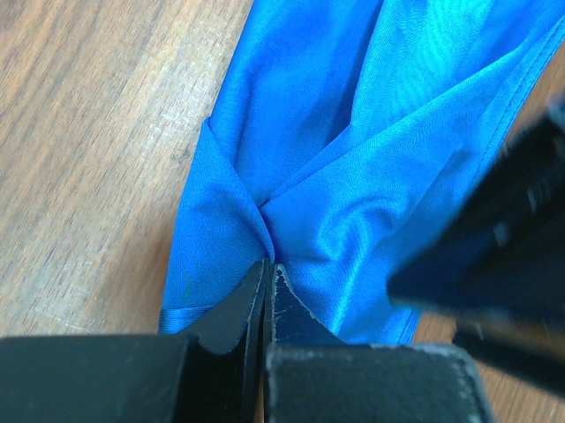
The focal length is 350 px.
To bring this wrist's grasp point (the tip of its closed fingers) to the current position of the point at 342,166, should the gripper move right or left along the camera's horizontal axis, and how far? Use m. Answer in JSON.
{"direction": "right", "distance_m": 0.032}

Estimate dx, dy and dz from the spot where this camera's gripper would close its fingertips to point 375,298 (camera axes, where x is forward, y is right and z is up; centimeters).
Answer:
(1.6, 5.0, -1.6)

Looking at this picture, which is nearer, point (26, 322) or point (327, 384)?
point (327, 384)

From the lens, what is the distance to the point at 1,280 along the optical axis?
12.9 cm

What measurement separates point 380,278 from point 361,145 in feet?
0.21

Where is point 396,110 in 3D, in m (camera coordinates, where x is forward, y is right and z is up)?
(0.161, 0.051, 0.049)

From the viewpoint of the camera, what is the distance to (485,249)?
99 mm

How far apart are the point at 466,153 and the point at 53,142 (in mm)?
183

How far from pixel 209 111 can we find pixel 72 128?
0.176ft

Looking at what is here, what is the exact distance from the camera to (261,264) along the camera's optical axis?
137mm

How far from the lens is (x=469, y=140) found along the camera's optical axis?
16.8 centimetres

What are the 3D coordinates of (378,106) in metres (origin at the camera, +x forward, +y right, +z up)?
(0.158, 0.041, 0.050)

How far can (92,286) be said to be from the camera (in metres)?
0.14

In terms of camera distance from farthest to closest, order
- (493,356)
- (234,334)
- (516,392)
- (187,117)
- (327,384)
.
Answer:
(516,392)
(187,117)
(493,356)
(234,334)
(327,384)

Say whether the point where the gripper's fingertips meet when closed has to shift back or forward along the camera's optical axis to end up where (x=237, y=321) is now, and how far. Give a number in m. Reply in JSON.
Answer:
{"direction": "back", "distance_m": 0.065}

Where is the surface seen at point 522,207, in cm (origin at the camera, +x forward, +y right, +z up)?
(9.7, 6.6, 0.2)

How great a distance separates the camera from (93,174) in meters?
0.14

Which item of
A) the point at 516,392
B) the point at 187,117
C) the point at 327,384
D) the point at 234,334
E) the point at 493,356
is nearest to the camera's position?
the point at 327,384

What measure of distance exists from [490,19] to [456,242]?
0.14 meters

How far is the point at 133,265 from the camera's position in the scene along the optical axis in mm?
142

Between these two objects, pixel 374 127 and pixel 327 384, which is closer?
pixel 327 384

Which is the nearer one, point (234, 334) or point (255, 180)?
point (234, 334)

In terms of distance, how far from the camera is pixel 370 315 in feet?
0.54

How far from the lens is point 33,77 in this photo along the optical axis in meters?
0.13

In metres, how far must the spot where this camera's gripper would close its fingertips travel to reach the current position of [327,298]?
0.03

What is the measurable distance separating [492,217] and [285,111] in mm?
91

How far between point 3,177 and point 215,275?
87 millimetres
